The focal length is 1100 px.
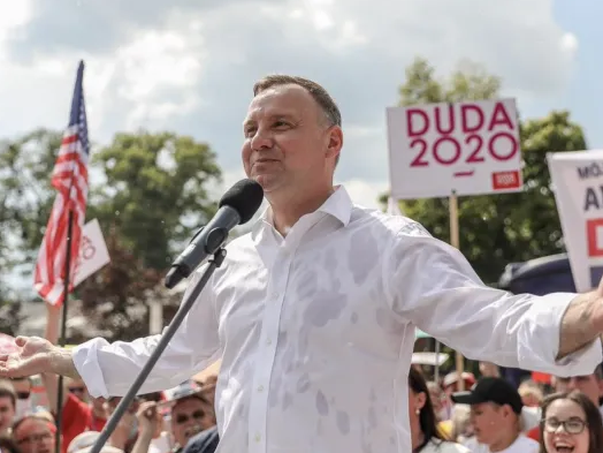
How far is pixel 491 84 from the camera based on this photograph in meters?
43.1

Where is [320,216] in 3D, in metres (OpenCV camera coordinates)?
(0.05, -0.03, 3.02)

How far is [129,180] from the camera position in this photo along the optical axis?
54.4m

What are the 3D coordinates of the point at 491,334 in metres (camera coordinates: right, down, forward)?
(0.43, 0.24, 2.48)

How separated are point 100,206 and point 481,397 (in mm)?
47298

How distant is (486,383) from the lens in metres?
6.71

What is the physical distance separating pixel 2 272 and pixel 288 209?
53.2m

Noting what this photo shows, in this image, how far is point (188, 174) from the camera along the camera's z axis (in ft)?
179

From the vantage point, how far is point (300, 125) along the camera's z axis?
310 centimetres

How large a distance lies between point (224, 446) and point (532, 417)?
463 cm

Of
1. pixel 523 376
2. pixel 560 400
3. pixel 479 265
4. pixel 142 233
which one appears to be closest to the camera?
pixel 560 400

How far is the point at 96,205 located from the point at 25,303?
12.5 m

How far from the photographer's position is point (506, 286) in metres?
13.0

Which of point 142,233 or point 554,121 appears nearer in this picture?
point 554,121

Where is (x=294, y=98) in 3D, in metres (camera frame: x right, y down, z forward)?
(-0.02, -0.36, 3.13)

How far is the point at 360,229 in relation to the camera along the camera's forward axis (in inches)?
117

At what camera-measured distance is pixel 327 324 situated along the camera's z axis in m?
2.81

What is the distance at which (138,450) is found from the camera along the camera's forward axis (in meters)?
6.69

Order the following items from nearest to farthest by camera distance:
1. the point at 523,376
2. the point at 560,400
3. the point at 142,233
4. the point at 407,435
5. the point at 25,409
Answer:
the point at 407,435 < the point at 560,400 < the point at 25,409 < the point at 523,376 < the point at 142,233

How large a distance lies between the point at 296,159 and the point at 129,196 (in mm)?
51014

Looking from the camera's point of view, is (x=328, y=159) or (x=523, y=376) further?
(x=523, y=376)

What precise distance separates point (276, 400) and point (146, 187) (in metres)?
51.4
